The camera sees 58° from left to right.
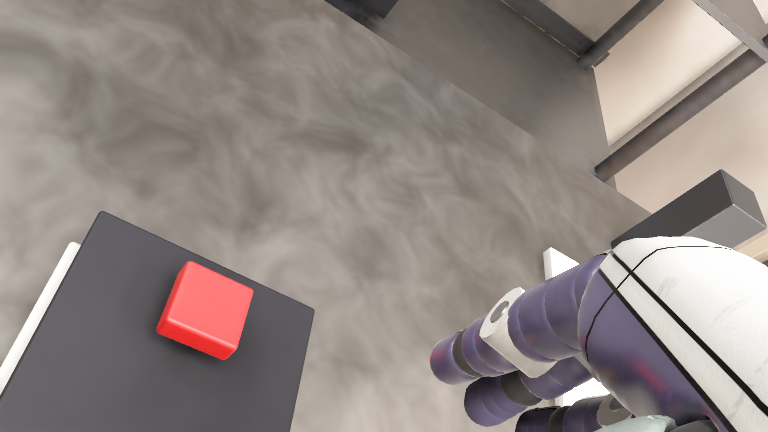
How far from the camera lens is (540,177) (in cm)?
74.5

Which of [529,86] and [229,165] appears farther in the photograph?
[529,86]

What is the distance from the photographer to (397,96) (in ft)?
2.200

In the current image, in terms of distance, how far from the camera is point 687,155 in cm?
190.6

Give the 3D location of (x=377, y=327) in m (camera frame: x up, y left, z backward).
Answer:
(-0.080, 0.005, -0.491)

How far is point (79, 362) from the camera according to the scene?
28.4 cm

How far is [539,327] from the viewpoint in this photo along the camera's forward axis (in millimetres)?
148

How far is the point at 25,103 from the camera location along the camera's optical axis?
1.397ft

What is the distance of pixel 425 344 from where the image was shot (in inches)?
20.04

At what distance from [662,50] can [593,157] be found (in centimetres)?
56.5

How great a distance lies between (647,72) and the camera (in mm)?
2027

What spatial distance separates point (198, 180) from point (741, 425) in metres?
0.435

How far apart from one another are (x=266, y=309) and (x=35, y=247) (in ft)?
0.454

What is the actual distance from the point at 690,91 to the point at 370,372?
6.111ft

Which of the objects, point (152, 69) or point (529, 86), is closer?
point (152, 69)

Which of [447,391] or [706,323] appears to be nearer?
[706,323]

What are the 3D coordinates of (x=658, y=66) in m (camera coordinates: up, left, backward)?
(0.437, -0.802, -2.009)

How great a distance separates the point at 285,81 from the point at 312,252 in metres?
0.169

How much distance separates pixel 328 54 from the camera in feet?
2.107

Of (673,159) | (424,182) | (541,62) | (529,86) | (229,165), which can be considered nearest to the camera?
(229,165)

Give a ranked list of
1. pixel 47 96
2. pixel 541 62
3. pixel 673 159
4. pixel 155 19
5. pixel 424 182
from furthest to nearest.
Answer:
pixel 673 159, pixel 541 62, pixel 424 182, pixel 155 19, pixel 47 96

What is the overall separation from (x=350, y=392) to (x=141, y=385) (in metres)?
0.179

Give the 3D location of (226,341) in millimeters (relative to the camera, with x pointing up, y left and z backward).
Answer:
(-55, 69, -300)
